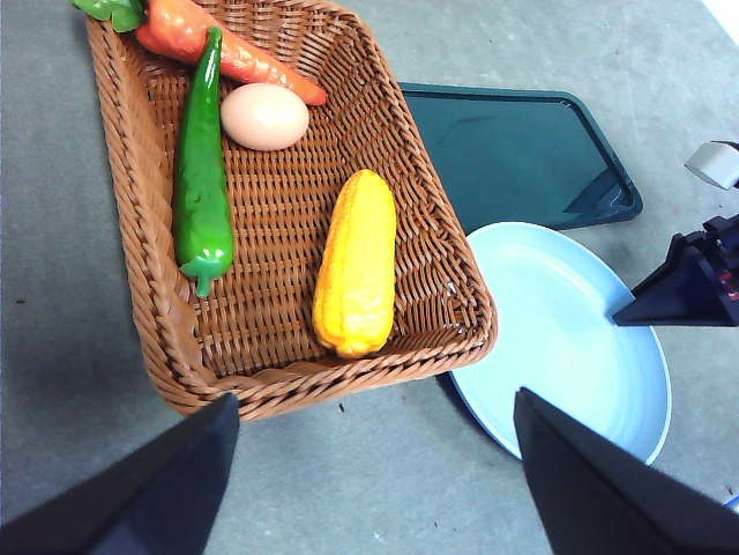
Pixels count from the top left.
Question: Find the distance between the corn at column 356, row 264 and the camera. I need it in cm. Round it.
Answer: Approximately 31 centimetres.

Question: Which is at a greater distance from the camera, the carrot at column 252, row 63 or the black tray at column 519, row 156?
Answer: The more distant is the black tray.

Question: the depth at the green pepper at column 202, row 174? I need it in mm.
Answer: I'd estimate 319 millimetres.

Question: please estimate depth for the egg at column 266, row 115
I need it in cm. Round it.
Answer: 35 centimetres or so.

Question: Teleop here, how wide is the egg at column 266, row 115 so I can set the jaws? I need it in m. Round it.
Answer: 0.06 metres, roughly.

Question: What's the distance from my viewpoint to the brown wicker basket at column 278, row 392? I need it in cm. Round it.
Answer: It's 24 centimetres away.

